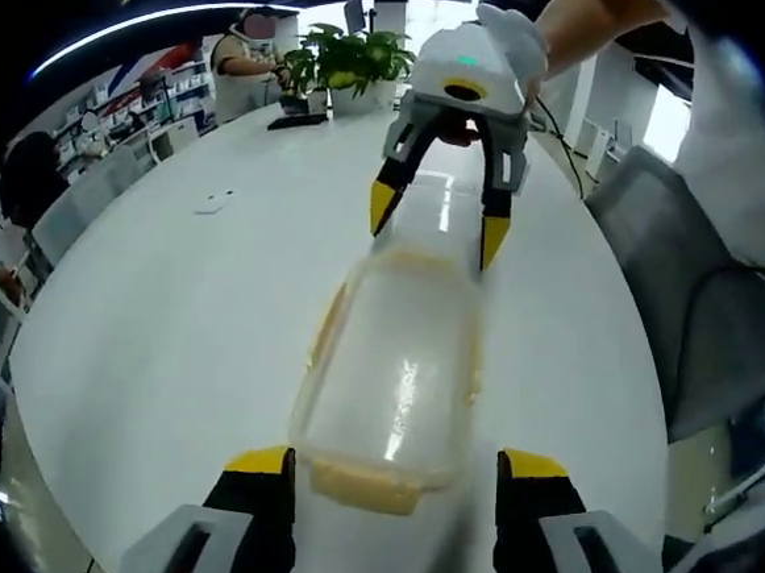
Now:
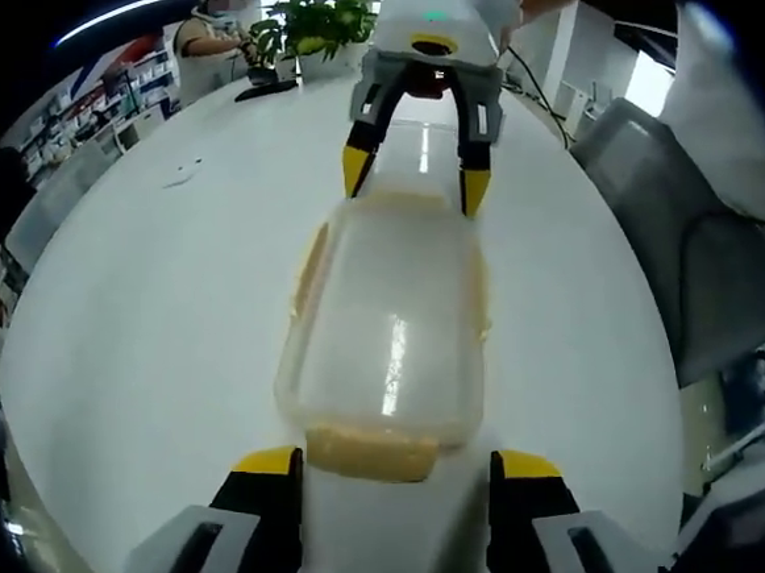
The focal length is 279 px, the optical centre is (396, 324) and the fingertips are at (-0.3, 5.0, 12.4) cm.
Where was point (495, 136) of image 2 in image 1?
[517, 185]
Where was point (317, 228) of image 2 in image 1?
[336, 290]
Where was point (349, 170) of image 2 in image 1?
[375, 208]
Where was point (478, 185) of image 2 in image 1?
[497, 233]
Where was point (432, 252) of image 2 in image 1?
[440, 314]
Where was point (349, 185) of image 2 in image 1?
[373, 223]
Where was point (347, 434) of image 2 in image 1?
[344, 471]
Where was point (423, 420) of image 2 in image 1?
[412, 466]
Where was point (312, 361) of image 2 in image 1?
[322, 406]
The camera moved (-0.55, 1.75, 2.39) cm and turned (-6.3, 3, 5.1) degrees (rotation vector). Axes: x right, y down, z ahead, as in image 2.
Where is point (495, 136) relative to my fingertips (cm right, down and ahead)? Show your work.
In image 1: (517, 185)
Lens distortion: too large to triangulate
Depth ≈ 15.5 cm
Right of the camera ≈ 7.0 cm
Down from the camera ≈ -13.3 cm
From the fingertips = (right, down, depth) − fingertips = (7.0, -13.3, 15.5) − (-0.3, 5.0, 12.4) = (7.3, -18.3, 3.1) cm
Would the fingertips close on that exact spot? no
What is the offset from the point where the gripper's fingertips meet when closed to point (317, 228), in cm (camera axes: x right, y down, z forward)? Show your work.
In image 1: (336, 290)
Lens distortion: too large to triangulate
Depth ≈ 20.2 cm
Right of the camera ≈ -6.1 cm
Down from the camera ≈ -7.4 cm
From the fingertips = (right, down, depth) − fingertips = (-6.1, -7.4, 20.2) − (-0.3, 5.0, 12.4) = (-5.8, -12.4, 7.8) cm
Would the fingertips close on that exact spot? no
